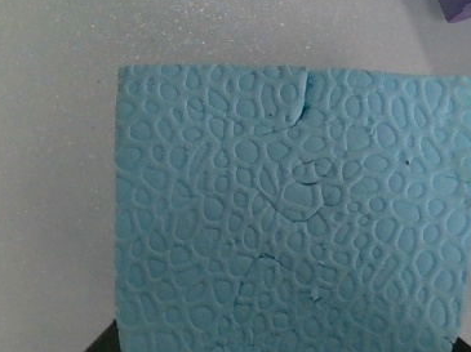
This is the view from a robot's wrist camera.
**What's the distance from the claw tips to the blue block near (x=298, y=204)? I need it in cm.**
3.1 cm

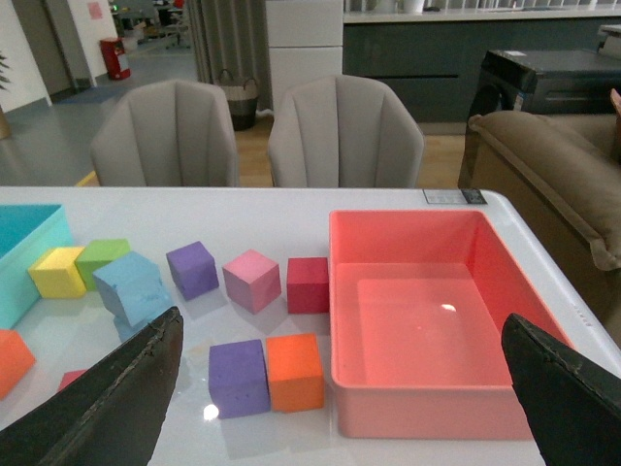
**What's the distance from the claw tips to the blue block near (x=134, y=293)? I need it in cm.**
43.9 cm

